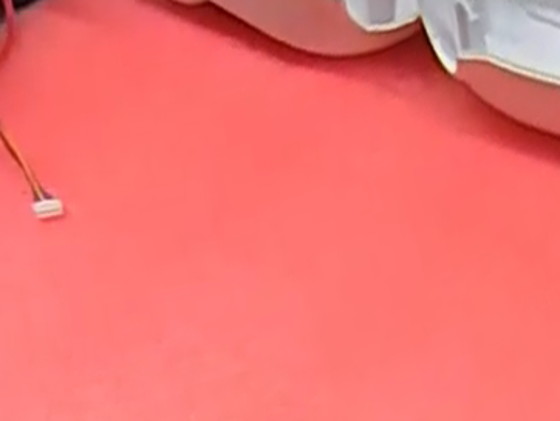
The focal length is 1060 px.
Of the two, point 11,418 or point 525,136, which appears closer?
point 11,418

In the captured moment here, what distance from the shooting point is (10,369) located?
0.295m

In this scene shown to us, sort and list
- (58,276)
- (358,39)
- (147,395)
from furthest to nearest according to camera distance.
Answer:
1. (358,39)
2. (58,276)
3. (147,395)

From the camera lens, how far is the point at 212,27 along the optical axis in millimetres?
399

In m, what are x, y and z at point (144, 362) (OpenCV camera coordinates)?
(-0.036, 0.040, 0.287)

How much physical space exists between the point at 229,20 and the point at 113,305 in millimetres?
135

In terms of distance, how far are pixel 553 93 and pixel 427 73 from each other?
0.177 ft

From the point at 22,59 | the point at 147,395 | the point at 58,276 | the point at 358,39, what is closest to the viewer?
the point at 147,395

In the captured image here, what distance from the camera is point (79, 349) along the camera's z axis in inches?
11.65

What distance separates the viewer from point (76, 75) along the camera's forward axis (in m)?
0.381

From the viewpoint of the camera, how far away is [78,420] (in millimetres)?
276

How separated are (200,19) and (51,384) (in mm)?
169

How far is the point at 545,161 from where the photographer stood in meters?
0.322

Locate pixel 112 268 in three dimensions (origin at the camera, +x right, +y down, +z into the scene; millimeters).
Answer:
(-50, 17, 319)

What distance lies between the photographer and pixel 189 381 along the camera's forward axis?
283mm

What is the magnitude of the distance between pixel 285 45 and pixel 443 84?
65mm

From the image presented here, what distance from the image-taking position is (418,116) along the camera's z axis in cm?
34.1

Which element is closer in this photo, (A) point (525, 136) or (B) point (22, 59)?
(A) point (525, 136)

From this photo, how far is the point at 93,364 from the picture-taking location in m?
0.290

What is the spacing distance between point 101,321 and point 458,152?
0.120 meters

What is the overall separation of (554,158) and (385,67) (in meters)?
0.067

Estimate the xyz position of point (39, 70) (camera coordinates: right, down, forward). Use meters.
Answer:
(-0.089, -0.052, 0.394)
